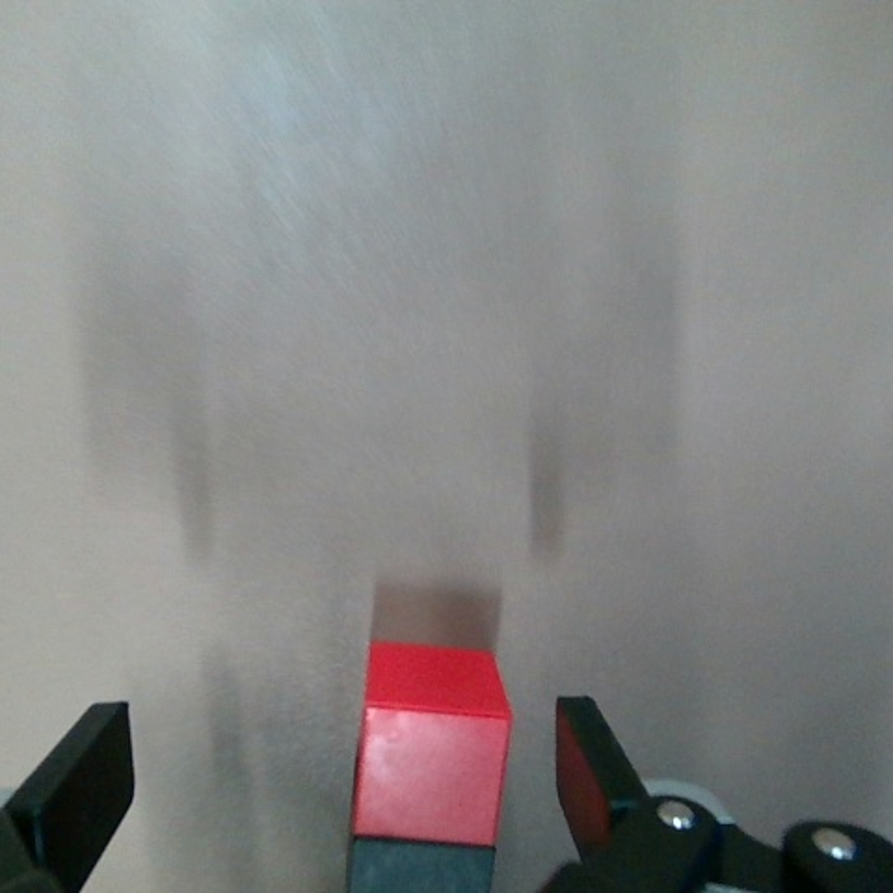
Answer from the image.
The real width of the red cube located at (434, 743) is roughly 3.1 centimetres.
